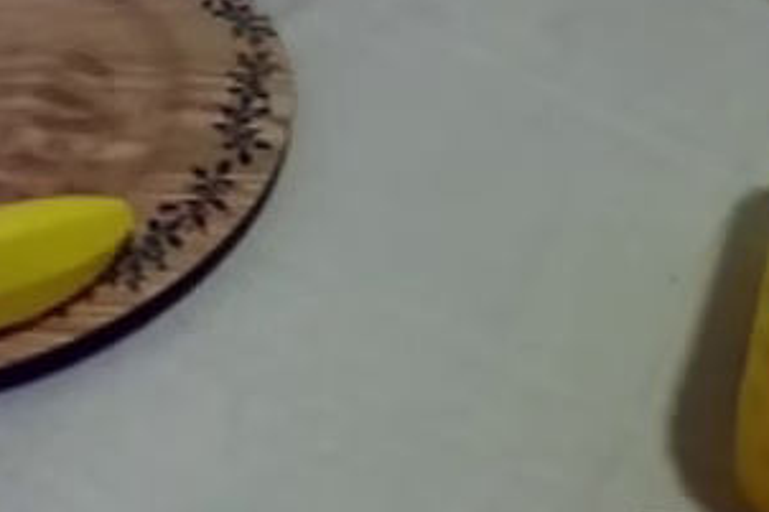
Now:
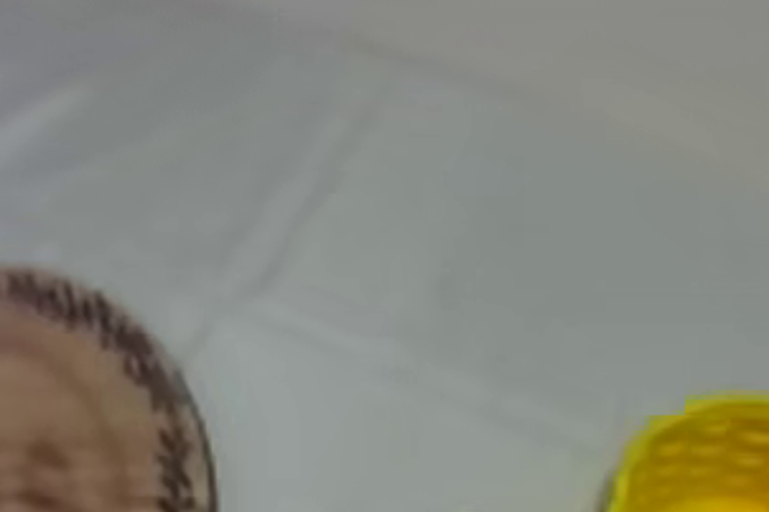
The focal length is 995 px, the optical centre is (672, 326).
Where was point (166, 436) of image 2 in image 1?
[245, 57]
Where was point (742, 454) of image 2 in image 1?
out of view
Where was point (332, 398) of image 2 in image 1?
[437, 80]
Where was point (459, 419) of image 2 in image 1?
[576, 124]
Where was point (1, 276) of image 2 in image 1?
out of view
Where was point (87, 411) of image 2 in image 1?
[148, 33]
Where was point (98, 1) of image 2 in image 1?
out of view
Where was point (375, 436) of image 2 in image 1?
[484, 117]
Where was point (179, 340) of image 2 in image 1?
[268, 6]
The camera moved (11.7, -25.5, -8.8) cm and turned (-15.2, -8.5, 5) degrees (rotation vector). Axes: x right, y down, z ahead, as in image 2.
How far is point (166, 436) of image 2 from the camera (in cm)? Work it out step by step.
Same point in image 1: (245, 57)
Lens distortion: too large to triangulate
Estimated depth ≈ 45.4 cm
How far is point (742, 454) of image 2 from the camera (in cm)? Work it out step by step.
Same point in image 1: out of view, so can't triangulate
Estimated depth ≈ 46.0 cm
